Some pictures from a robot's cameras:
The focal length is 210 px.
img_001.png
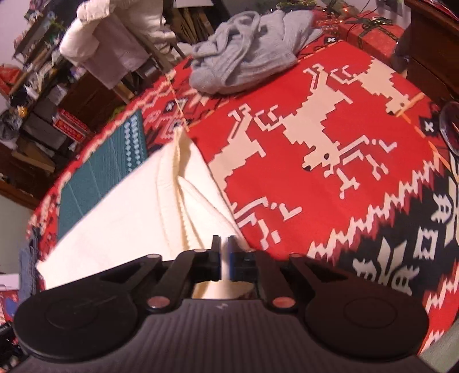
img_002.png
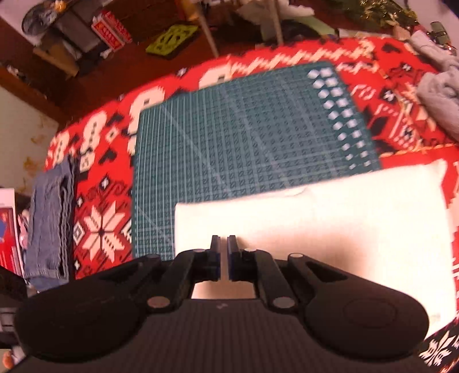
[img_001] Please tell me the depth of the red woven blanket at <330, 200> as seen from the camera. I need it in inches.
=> 6.6in.
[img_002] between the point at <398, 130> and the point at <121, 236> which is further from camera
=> The point at <121, 236>.
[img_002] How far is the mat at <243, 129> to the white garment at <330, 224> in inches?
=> 5.9in.
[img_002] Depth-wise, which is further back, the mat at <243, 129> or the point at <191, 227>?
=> The mat at <243, 129>.
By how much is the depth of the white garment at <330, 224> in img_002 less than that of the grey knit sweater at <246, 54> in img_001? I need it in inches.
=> 2.1in.
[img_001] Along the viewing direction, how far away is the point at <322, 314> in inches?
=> 1.8in.
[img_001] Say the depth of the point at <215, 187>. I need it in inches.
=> 8.7in.
